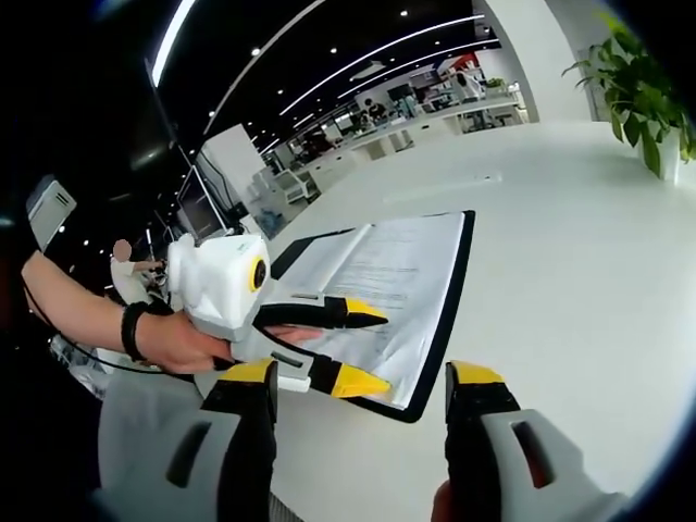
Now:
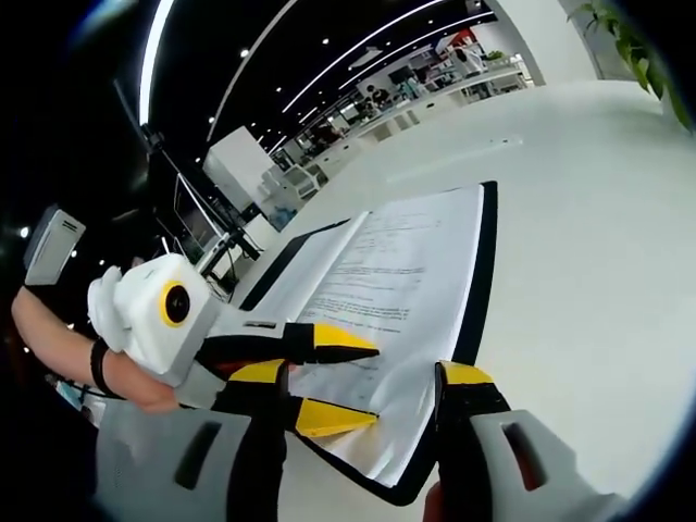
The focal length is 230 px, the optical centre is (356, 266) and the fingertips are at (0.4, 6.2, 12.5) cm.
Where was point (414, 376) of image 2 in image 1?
[413, 335]
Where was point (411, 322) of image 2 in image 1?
[410, 302]
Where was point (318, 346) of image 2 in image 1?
[350, 312]
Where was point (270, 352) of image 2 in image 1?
[310, 318]
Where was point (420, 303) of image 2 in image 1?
[415, 291]
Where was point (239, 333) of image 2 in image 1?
[289, 302]
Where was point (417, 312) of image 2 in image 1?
[413, 296]
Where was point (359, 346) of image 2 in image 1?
[376, 315]
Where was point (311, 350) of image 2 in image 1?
[343, 316]
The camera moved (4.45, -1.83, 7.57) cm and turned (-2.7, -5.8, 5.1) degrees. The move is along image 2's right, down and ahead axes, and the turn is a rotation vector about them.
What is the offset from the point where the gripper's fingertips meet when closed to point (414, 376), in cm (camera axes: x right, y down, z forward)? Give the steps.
In image 1: (413, 335)
Lens distortion: too large to triangulate
Depth by eye ≈ 12.5 cm
Right of the camera ≈ 3.5 cm
Down from the camera ≈ 6.7 cm
Offset = (right, down, depth) - fingertips = (3.5, 6.7, 12.5) - (0.4, 6.2, 12.5) = (3.1, 0.5, 0.0) cm
Would the fingertips close on that exact spot? maybe
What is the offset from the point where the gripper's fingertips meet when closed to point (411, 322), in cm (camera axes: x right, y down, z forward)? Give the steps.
In image 1: (410, 302)
Lens distortion: small
Corrected for the turn = (410, 302) rotated by (2.7, 5.8, -5.1) degrees = (437, 286)
Shift in y = 286 - 322 = -36 px
Pixels from centre = 286 - 266 = 20 px
Depth = (focal length * move down - pixels from centre * move ahead) / shift = (230 * (-1.83) - 20 * 7.57) / (-36) = (-420.9 - 151.4) / (-36) = -572.3 / (-36) = 15.9 cm
Right of the camera ≈ 3.9 cm
Down from the camera ≈ 4.1 cm
Offset = (right, down, depth) - fingertips = (3.9, 4.1, 15.9) - (0.4, 6.2, 12.5) = (3.5, -2.1, 3.4) cm
Would the fingertips close on that exact spot? no
